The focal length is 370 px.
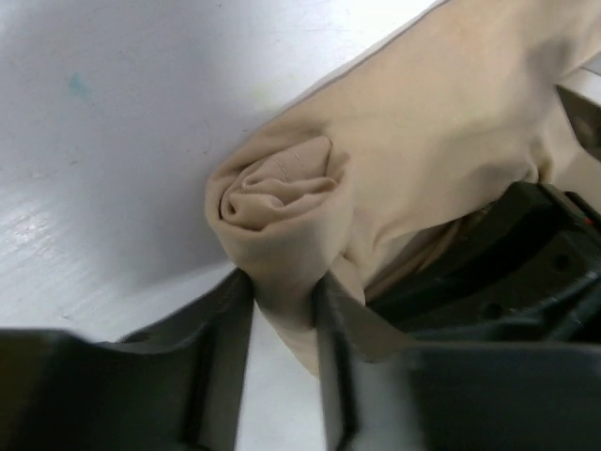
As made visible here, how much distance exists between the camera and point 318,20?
0.416 feet

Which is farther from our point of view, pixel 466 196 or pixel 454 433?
pixel 466 196

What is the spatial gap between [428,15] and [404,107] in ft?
0.119

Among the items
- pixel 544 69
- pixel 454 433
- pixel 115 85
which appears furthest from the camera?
pixel 544 69

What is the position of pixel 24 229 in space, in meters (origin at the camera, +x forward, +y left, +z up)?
(0.112, 0.084, -0.001)

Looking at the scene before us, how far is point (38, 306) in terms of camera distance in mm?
125

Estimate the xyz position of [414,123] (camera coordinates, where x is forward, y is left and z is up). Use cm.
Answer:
(16.4, -5.2, 4.7)

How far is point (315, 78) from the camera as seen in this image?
0.137m

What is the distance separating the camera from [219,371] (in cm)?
8.5

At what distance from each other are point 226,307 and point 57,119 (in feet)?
0.234

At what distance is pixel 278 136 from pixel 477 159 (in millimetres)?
116

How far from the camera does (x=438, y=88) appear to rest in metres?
0.161

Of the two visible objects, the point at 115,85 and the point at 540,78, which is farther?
the point at 540,78

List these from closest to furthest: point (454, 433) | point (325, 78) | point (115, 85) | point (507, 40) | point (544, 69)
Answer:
1. point (454, 433)
2. point (115, 85)
3. point (325, 78)
4. point (507, 40)
5. point (544, 69)

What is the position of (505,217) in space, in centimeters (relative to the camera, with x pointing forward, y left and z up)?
(17.1, -9.7, 0.5)

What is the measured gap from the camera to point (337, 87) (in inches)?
5.52

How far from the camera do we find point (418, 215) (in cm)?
18.9

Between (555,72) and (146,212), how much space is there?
8.50 inches

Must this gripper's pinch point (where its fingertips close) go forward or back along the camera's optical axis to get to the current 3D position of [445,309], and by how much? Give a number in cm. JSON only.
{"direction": "forward", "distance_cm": 2.3}

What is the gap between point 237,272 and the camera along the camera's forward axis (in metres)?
0.128

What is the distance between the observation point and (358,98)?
145mm

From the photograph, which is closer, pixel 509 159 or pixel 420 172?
pixel 420 172

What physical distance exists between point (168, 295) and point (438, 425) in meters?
0.137

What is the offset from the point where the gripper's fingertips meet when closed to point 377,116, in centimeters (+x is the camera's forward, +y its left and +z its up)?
(0.4, -3.9, 6.4)

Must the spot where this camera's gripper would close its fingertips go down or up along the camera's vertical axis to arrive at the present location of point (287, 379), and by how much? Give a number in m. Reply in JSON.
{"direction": "down", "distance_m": 0.075}

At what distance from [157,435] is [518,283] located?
0.492 ft

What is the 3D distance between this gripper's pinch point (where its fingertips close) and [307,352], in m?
0.045
